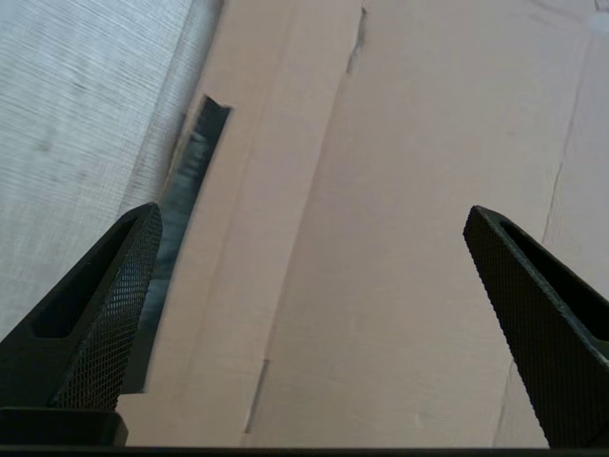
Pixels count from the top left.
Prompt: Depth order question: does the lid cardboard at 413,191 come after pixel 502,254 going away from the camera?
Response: Yes.

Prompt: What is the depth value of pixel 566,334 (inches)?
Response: Close to 3.2 inches.

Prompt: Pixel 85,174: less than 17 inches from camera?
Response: Yes.

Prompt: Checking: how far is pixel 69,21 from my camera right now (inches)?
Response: It's roughly 7.3 inches from the lens.

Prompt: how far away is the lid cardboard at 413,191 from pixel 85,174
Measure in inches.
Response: About 6.9 inches apart.

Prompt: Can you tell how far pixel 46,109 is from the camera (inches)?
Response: That's 7.3 inches.

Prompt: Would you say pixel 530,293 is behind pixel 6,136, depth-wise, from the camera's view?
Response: No.

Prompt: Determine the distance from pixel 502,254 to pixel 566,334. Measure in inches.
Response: Roughly 1.1 inches in a straight line.

